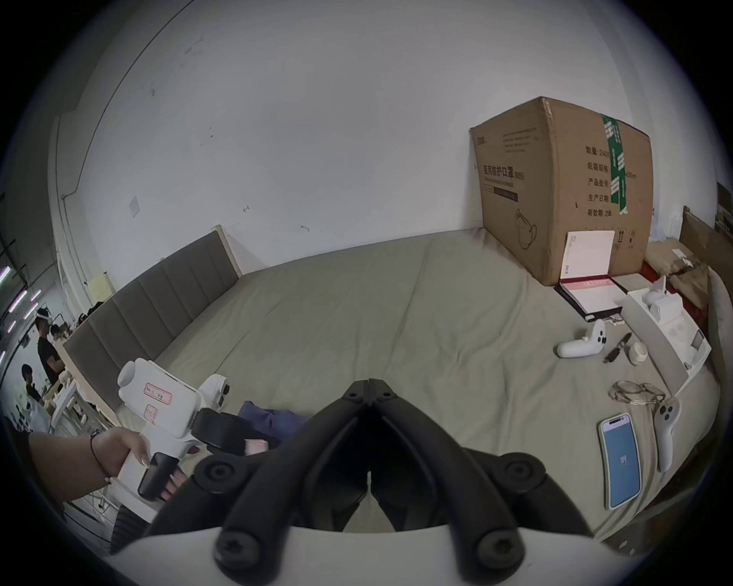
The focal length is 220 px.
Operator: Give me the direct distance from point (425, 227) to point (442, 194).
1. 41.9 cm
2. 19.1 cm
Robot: 2
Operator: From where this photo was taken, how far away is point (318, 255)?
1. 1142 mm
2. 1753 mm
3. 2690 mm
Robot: 1
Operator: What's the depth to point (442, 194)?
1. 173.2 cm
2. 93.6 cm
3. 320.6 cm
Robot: 2
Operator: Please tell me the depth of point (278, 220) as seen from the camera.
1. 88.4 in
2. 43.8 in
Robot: 2
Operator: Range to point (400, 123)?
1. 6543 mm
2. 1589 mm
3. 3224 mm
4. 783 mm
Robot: 4
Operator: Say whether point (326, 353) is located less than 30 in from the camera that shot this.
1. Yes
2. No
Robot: 1
